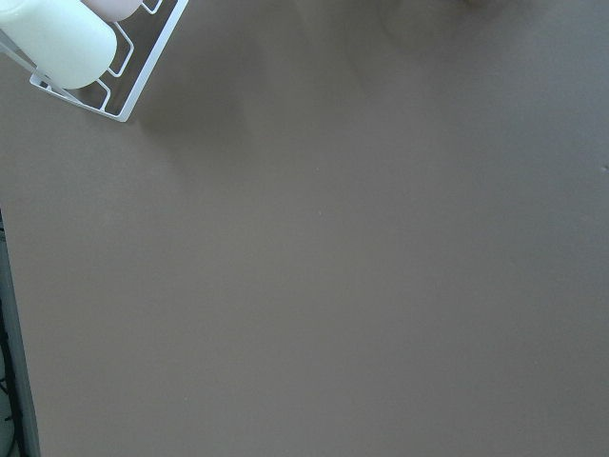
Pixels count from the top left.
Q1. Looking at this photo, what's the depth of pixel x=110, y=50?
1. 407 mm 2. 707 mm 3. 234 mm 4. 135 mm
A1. 1

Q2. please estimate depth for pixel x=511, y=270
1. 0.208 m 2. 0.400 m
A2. 2

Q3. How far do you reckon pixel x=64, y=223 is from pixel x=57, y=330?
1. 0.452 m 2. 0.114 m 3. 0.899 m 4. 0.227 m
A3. 2

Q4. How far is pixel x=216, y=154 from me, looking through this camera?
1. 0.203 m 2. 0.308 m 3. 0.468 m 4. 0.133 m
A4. 3

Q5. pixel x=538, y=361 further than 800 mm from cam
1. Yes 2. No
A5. 2

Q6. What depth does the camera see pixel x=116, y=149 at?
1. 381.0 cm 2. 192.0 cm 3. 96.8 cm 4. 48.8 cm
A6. 4

